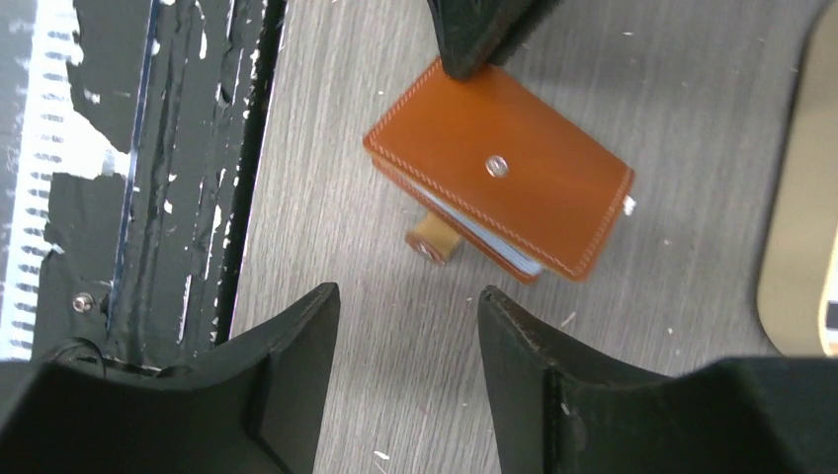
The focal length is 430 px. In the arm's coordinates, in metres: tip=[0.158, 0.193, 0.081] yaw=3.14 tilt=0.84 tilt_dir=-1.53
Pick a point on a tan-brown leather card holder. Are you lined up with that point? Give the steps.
Tan-brown leather card holder: pixel (493, 160)
Going straight down, the gripper lands at: (415, 271)
Gap right in the picture ≈ 0.034 m
Gap up in the picture ≈ 0.050 m
Picture right, in the arm's axes = (cos(yaw), sin(yaw)) = (cos(3.14), sin(3.14)) = (-1.000, 0.002)
Picture up, in the arm's axes = (-sin(yaw), cos(yaw)) = (-0.002, -1.000)
Move = gap right × picture right + gap up × picture up = 0.034 × (-1.000, 0.002) + 0.050 × (-0.002, -1.000) = (-0.034, -0.050) m
Goal = tip + move = (0.158, 0.193) + (-0.034, -0.050) = (0.124, 0.143) m
Distance to move = √((-0.034)² + (-0.050)²) = 0.060 m
Lined up (within 0.02 m)? 0.060 ≥ 0.02, so no
